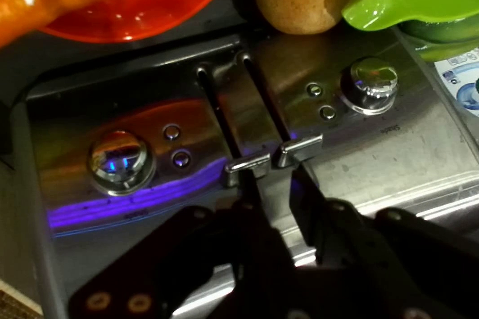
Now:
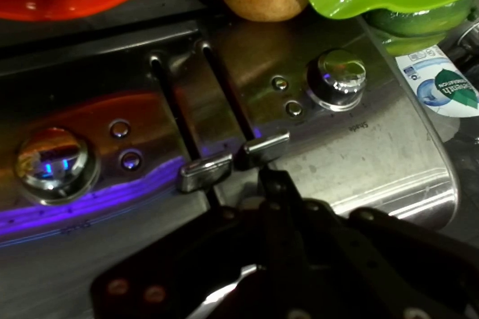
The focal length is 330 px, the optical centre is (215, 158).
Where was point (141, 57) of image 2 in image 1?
[189, 69]
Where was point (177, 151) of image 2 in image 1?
[221, 151]
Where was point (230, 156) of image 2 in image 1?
[268, 155]
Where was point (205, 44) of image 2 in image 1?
[245, 56]
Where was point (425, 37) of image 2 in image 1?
[462, 42]
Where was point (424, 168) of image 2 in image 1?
[457, 169]
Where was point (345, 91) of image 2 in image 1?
[377, 96]
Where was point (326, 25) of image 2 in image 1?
[361, 35]
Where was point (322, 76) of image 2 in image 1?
[354, 82]
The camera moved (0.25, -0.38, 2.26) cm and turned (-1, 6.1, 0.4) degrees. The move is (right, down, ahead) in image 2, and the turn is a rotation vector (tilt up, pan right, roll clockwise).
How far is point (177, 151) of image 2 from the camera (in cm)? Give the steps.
Match in image 1: (221, 151)
Lens distortion: small
Corrected for the turn = (221, 151) rotated by (1, -6.1, -0.4) degrees = (186, 145)
Parallax in x = 186 - 177 = 9 px, too small to triangulate
Depth by eye ≈ 17.2 cm
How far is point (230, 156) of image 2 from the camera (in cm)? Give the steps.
Match in image 1: (268, 155)
Lens distortion: small
Corrected for the turn = (268, 155) rotated by (1, -6.1, -0.4) degrees = (232, 149)
Parallax in y = 149 - 156 = -7 px, too small to triangulate
Depth by eye ≈ 15.6 cm
